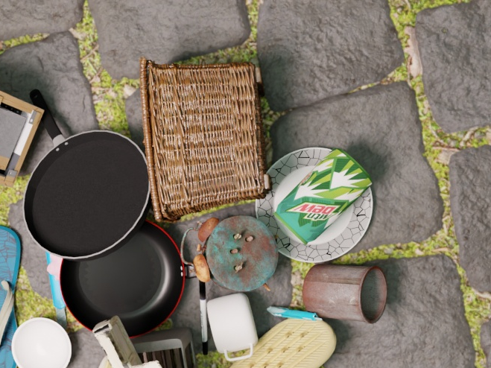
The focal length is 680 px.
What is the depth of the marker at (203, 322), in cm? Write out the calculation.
Edge pixels: (202, 281), (205, 354)
True size across the line of sight ≈ 12.5 cm
Apparent size = √((205 - 202)² + (354 - 281)²) = 73 px
Distance = focal length · true size / apparent size = 680 · 12.5 / 73 = 116.4 cm
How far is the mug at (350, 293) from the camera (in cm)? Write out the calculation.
Edge pixels: (302, 293), (387, 293)
True size across the line of sight ≈ 13.7 cm
Apparent size = 387 - 302 = 85 px
Distance = focal length · true size / apparent size = 680 · 13.7 / 85 = 109.6 cm
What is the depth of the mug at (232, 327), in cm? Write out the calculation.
Edge pixels: (225, 295), (240, 360)
True size across the line of sight ≈ 11.0 cm
Apparent size = √((240 - 225)² + (360 - 295)²) = 67 px
Distance = focal length · true size / apparent size = 680 · 11.0 / 67 = 111.6 cm
